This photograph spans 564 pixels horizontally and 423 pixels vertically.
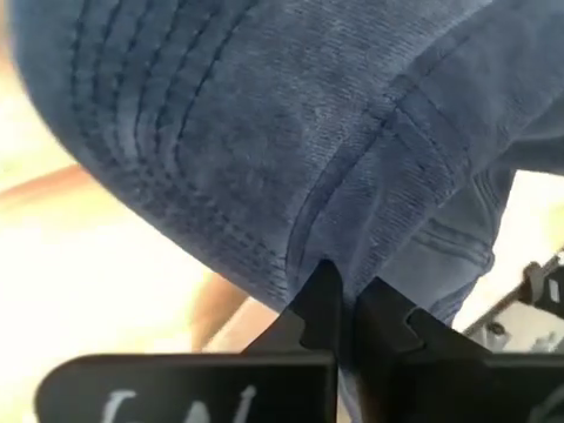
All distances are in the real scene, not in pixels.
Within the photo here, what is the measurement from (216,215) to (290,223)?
0.031 meters

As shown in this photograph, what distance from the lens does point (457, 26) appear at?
0.092 metres

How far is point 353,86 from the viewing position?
103 millimetres

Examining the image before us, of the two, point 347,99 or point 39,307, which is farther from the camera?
point 39,307

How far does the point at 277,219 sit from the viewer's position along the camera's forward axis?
0.123 m

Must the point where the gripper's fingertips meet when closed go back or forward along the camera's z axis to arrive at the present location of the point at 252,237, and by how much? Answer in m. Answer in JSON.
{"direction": "forward", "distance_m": 0.024}

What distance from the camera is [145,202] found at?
0.145m

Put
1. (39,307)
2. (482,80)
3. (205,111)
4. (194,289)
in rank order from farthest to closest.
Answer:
(194,289) > (39,307) > (205,111) > (482,80)

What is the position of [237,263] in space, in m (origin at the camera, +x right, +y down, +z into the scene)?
(-0.016, 0.019, 0.138)

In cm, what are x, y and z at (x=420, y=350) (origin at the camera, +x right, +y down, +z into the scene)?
(2.1, 2.2, 5.7)

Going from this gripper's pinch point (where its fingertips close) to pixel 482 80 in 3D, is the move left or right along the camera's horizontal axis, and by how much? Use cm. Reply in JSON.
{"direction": "right", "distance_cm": 3.3}

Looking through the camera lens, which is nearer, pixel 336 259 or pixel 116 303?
pixel 336 259

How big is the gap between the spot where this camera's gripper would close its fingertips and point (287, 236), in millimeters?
24

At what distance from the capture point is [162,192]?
14.1cm

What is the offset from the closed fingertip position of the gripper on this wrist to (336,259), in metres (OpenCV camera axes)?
(-0.002, -0.007, -0.004)

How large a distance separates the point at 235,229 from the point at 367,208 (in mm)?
53

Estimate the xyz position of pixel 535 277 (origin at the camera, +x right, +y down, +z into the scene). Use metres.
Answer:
(0.359, 0.094, 0.512)

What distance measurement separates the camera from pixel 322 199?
109 mm

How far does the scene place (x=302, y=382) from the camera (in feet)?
0.111

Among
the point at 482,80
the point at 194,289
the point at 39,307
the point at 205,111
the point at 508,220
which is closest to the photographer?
the point at 482,80

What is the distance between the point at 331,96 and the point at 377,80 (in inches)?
0.53

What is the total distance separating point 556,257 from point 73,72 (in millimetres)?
629

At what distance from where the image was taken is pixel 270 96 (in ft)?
0.377

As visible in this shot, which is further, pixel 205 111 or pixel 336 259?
pixel 205 111

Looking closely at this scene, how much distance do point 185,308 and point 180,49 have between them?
0.220m

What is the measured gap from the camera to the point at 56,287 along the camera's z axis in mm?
257
